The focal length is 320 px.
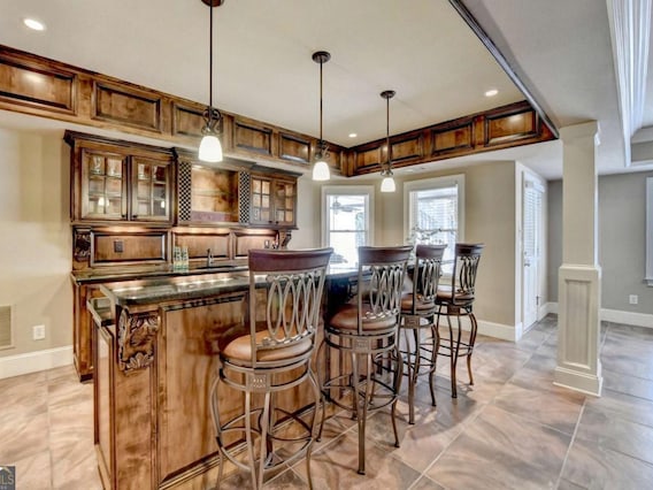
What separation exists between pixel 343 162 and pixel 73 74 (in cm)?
354

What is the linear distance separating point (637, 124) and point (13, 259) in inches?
281

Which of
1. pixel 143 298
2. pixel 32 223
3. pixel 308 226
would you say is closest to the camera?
pixel 143 298

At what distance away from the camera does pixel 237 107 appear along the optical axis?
3.54 metres

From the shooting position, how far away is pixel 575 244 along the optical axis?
3016mm

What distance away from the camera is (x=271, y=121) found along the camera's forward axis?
4.00 meters

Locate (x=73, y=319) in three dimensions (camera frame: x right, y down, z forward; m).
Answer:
(-2.61, 0.76, 3.16)

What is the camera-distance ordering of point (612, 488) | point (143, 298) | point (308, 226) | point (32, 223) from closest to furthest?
point (143, 298), point (612, 488), point (32, 223), point (308, 226)

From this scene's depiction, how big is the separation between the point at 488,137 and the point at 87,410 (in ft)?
15.3

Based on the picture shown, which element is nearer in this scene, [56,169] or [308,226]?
[56,169]

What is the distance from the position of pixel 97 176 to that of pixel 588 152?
4655 mm

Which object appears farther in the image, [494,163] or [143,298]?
[494,163]

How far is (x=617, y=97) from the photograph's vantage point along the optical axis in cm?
247

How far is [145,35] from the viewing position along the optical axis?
222 cm

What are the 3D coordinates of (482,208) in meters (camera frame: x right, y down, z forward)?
(2.15, -0.50, 4.54)

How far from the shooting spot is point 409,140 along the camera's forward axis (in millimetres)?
4456

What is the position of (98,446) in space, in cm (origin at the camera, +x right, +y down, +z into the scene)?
(-133, 118, 180)

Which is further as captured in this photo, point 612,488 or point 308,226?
point 308,226

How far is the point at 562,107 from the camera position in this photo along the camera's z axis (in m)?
2.69

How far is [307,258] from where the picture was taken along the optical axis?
1.47m

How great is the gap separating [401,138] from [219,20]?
302 centimetres

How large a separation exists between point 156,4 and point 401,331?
3224mm

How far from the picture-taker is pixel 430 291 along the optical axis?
2555 millimetres
